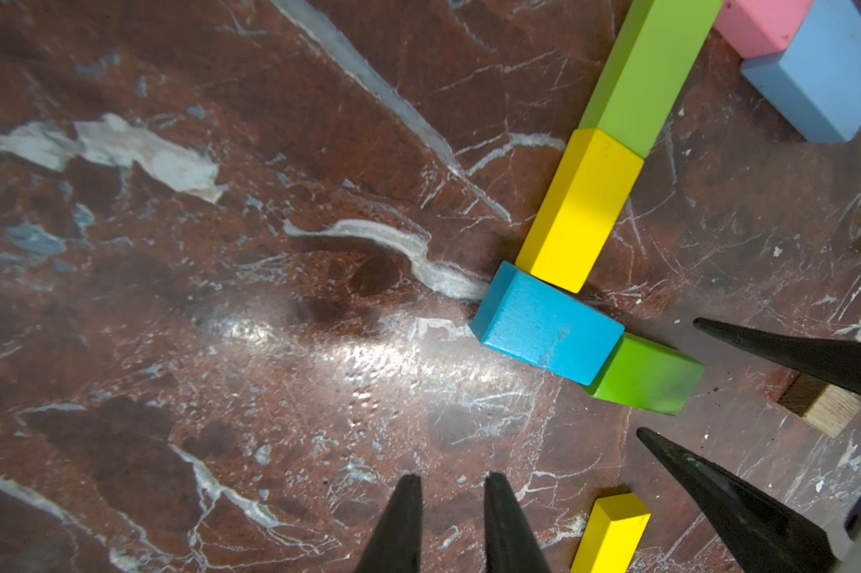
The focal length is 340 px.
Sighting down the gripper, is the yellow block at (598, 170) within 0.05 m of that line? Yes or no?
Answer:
No
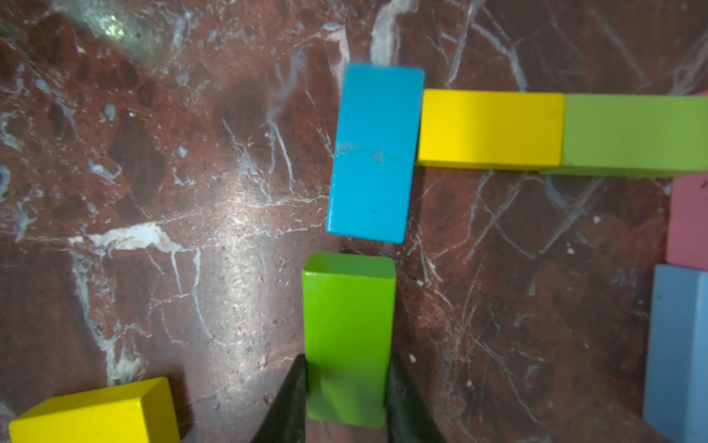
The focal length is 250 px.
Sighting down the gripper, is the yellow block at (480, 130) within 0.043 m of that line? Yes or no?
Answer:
No
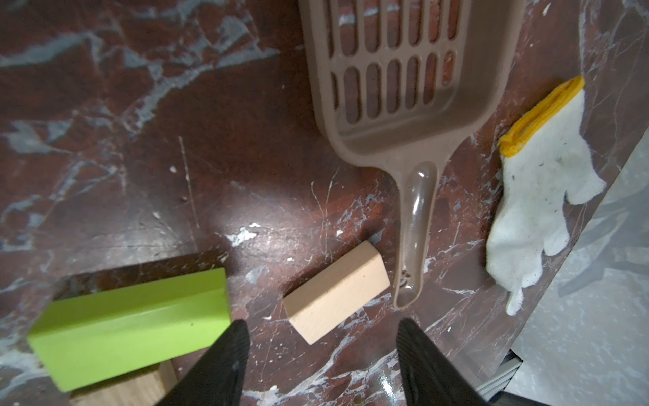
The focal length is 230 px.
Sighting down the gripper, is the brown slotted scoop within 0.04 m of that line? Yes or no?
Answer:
No
